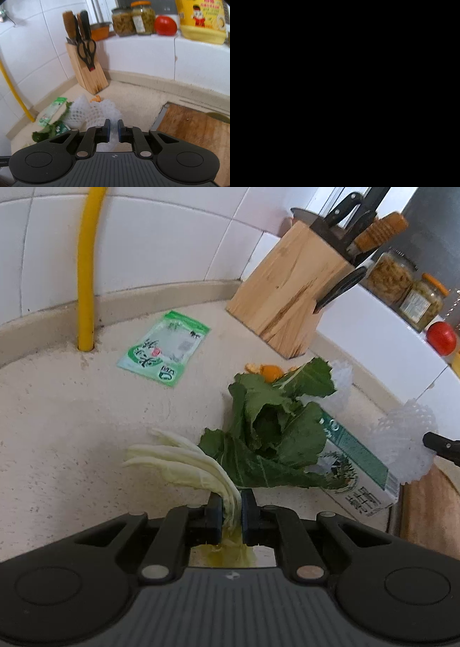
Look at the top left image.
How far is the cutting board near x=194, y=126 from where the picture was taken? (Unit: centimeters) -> 17.4 cm
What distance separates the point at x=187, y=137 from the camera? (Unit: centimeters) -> 16.4 cm
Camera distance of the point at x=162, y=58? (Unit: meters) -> 0.276 m
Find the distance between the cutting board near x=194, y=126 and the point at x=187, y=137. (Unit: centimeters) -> 3.2 cm
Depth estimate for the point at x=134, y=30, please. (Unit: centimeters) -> 32.2 cm
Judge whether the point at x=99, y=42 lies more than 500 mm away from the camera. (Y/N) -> N
